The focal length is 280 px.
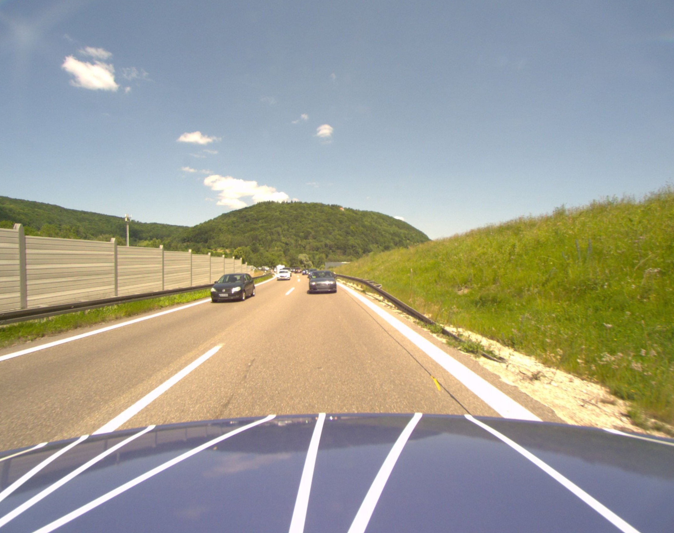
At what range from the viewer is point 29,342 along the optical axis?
21.4 feet

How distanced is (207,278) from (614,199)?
2633 centimetres

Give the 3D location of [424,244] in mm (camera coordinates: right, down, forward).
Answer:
(9100, -2224, 30309)

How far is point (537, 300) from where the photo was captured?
27.3 ft

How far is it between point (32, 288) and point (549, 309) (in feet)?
50.6

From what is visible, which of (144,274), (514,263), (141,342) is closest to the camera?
(141,342)

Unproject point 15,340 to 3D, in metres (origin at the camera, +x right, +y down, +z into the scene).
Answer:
(-7.68, 1.75, 6.34)

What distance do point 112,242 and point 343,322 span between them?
1132 cm

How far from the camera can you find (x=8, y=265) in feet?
26.5

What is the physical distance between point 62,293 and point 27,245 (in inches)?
80.9

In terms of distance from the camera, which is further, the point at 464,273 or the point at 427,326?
the point at 464,273

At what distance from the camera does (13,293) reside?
8202mm

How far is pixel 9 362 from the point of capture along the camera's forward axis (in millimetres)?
5597

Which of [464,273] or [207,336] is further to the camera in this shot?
[464,273]

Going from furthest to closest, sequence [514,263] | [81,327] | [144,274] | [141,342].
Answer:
[144,274]
[514,263]
[81,327]
[141,342]

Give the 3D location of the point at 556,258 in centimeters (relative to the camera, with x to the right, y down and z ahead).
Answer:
(753, -25, 1024)

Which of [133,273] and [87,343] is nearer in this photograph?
[87,343]

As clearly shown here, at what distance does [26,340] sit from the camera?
646 cm

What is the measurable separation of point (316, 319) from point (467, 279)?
800 cm

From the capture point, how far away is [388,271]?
2833cm

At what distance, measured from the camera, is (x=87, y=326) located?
26.6 ft

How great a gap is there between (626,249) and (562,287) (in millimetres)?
1773

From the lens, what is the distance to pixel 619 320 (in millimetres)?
6063
